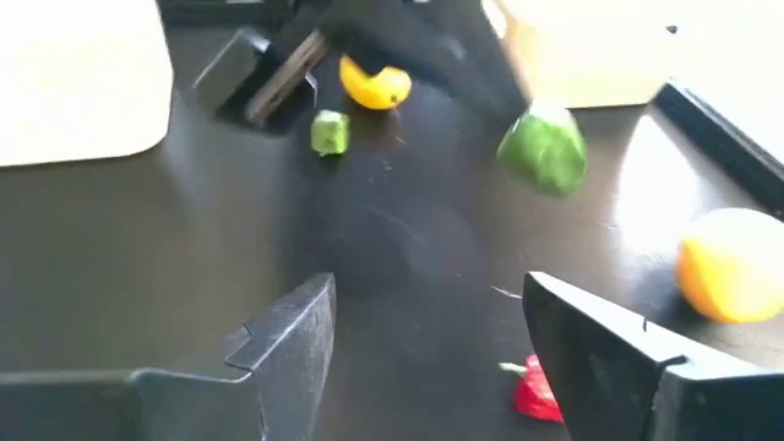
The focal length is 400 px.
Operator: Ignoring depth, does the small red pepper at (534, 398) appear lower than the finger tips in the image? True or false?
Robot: True.
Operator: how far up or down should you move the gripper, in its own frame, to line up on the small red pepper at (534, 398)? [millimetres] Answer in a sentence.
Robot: The up/down offset of the small red pepper at (534, 398) from the tool axis, in the tool frame, is 90 millimetres down.
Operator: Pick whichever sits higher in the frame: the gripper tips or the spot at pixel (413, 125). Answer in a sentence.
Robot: In the frame, the spot at pixel (413, 125) appears higher than the gripper tips.
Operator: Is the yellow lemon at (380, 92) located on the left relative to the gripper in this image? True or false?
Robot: True.
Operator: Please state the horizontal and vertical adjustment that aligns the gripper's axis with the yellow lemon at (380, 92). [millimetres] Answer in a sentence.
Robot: The sideways and vertical offset from the gripper's axis to the yellow lemon at (380, 92) is 27 millimetres to the left and 40 millimetres up.
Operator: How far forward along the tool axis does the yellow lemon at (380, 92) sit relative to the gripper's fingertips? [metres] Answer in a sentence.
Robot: In the pointing direction, the distance still to close between the jaws and the yellow lemon at (380, 92) is 0.239 metres.
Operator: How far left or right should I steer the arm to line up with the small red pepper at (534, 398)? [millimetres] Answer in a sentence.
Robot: With respect to the gripper tips, the lateral displacement of the small red pepper at (534, 398) is 53 millimetres to the right.
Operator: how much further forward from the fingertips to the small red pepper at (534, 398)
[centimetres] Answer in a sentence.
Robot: The fingertips would draw even with the small red pepper at (534, 398) after a forward move of 5.1 centimetres.
